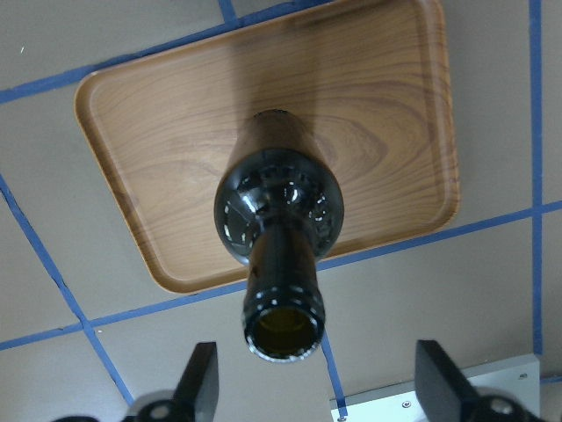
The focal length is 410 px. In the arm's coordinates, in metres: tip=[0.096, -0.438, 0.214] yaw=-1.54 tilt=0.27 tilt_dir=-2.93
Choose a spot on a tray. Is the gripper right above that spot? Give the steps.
Tray: pixel (356, 66)
Going straight down, the gripper lands at: (284, 178)
Offset right in the image ≈ 0.062 m
Offset up in the image ≈ 0.098 m
Image right, in the arm's axes = (cos(yaw), sin(yaw)) = (cos(-1.54), sin(-1.54)) = (0.031, -1.000)
Image up, in the arm's axes = (-sin(yaw), cos(yaw)) = (1.000, 0.031)
Move = offset right · image right + offset up · image up = 0.062 · (0.031, -1.000) + 0.098 · (1.000, 0.031) = (0.100, -0.059) m
New position = tip + move = (0.096, -0.438) + (0.100, -0.059) = (0.196, -0.497) m
Distance to move = √(0.100² + (-0.059)²) = 0.116 m
Lined up (within 0.02 m)? 0.116 ≥ 0.02, so no
